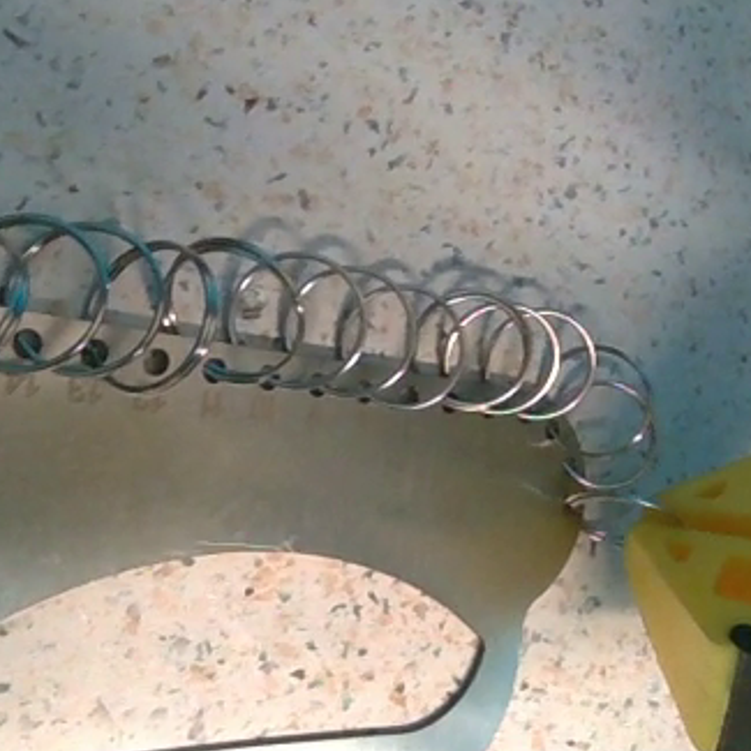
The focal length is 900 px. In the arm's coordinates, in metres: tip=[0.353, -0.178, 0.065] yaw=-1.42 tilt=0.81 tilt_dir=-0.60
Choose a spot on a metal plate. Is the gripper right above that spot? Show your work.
Metal plate: pixel (24, 491)
Where the gripper would land: (128, 520)
Gap right in the image ~ -0.016 m
Gap up in the image ~ 0.006 m
Image right, in the arm's axes = (cos(yaw), sin(yaw)) = (cos(-1.42), sin(-1.42)) = (0.150, -0.989)
Image up, in the arm's axes = (-sin(yaw), cos(yaw)) = (0.989, 0.150)
Move = gap right * image right + gap up * image up = -0.016 * (0.150, -0.989) + 0.006 * (0.989, 0.150) = (0.004, 0.017) m
Target = tip + move = (0.353, -0.178) + (0.004, 0.017) = (0.357, -0.161) m
Length of the move = sqrt(0.004**2 + 0.017**2) = 0.017 m
Lined up (within 0.02 m)? 0.017 < 0.02, so yes
